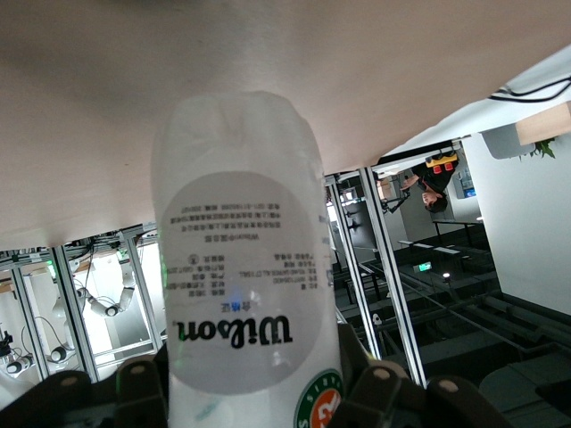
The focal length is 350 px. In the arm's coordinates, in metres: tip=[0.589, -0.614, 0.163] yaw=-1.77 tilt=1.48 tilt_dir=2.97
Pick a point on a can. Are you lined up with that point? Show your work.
Can: pixel (244, 293)
Going straight down, the gripper lands at: (174, 15)
Error right in the picture ~ 0.007 m
Error up in the picture ~ 0.056 m (measured parallel to the ground, though from here the point appears below the landing spot)
Picture right, in the arm's axes = (cos(yaw), sin(yaw)) = (cos(-1.77), sin(-1.77)) = (-0.198, -0.980)
Picture up, in the arm's axes = (-sin(yaw), cos(yaw)) = (0.980, -0.198)
Move = error right * picture right + error up * picture up = 0.007 * (-0.198, -0.980) + 0.056 * (0.980, -0.198) = (0.053, -0.018) m
New position = tip + move = (0.589, -0.614) + (0.053, -0.018) = (0.642, -0.632) m
Distance to move = sqrt(0.053**2 + (-0.018)**2) = 0.056 m
Lined up (within 0.02 m)? 0.056 >= 0.02, so no
